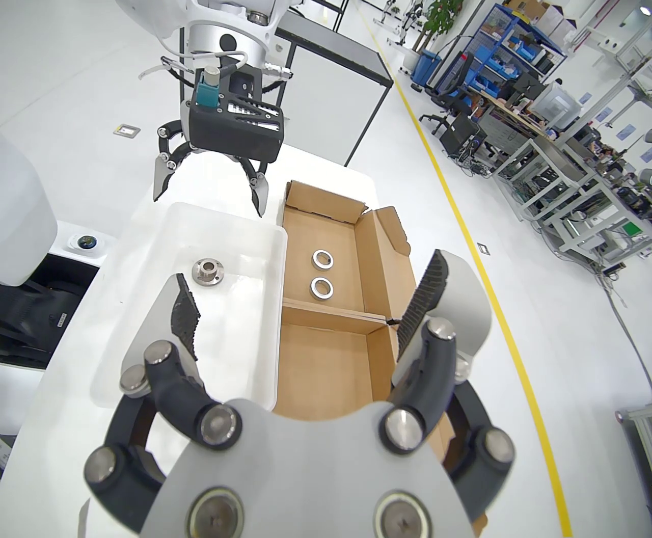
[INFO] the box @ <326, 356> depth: 17.6 inches.
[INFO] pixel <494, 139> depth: 136.0 inches.
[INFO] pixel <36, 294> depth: 24.2 inches.
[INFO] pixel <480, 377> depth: 55.8 inches.
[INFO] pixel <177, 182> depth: 21.6 inches.
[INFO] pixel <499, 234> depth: 99.8 inches.
